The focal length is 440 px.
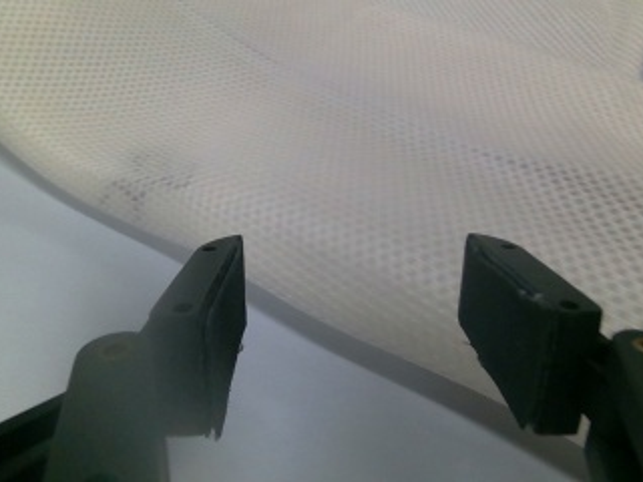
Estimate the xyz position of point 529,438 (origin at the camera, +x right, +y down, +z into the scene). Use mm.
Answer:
(64, 61, 135)

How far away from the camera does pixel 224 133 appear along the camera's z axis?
0.704 ft

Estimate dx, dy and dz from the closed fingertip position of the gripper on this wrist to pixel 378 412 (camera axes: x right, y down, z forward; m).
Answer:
(0.012, 0.050, 0.031)

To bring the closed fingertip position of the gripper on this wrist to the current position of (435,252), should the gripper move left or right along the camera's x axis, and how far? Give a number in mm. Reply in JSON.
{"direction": "right", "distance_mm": 32}

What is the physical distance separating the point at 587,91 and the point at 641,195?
75 millimetres

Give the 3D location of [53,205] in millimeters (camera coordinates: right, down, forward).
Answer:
(-132, -17, 212)

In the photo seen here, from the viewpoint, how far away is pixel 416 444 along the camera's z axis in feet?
0.450

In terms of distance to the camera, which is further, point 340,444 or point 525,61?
point 525,61

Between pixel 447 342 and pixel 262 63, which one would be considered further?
pixel 262 63

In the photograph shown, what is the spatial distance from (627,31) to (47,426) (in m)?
0.307

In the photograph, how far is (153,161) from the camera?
20.1 cm

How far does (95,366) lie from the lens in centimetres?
6.3

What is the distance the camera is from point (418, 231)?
0.161 m

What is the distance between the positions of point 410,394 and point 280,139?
0.128 meters

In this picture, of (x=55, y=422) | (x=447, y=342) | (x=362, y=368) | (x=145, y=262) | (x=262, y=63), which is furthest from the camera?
(x=262, y=63)

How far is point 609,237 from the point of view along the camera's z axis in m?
0.152

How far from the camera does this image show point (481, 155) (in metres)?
0.194

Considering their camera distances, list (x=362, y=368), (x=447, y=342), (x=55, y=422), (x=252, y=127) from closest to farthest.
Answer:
(x=55, y=422) < (x=447, y=342) < (x=362, y=368) < (x=252, y=127)

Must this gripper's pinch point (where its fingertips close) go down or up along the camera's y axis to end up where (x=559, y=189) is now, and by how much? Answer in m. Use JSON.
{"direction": "up", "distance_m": 0.027}

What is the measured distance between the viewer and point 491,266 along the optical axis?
87 mm

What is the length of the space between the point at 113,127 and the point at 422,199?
155mm

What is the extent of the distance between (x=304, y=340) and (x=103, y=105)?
0.159 meters

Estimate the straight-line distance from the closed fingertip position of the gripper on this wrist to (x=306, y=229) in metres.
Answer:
0.054

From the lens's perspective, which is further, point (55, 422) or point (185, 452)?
point (185, 452)

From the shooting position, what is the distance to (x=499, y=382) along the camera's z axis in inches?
3.32

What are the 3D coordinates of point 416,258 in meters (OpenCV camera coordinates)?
(0.033, 0.006, 0.150)
